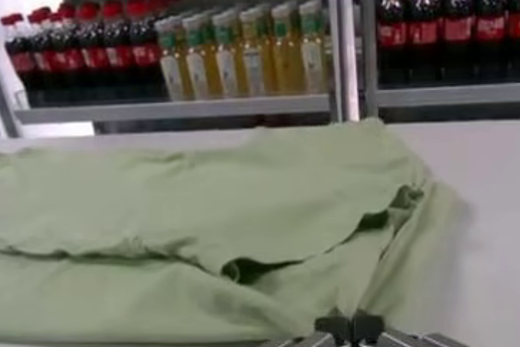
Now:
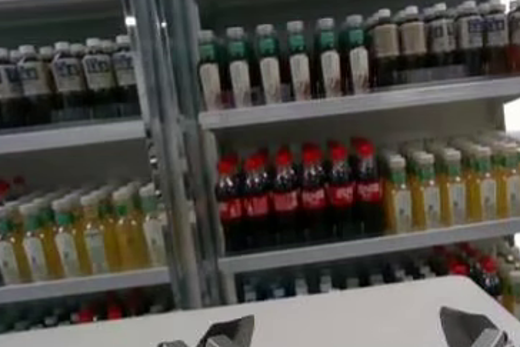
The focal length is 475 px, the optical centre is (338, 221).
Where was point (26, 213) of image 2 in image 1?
[189, 28]
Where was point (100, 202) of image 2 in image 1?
[258, 19]
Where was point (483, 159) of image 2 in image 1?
out of view
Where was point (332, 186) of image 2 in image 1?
[514, 14]
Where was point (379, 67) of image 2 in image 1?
out of view
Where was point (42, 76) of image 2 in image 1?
out of view
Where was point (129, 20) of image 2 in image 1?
out of view
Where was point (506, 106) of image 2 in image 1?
out of view
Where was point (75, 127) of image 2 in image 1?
out of view
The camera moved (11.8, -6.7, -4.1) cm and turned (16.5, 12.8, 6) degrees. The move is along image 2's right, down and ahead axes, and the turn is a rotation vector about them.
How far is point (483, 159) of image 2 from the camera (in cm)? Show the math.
Match in image 1: out of view, so can't triangulate
Depth by eye ≈ 119.6 cm
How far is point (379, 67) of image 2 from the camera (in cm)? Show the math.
Match in image 1: out of view, so can't triangulate
Depth by eye ≈ 118.3 cm
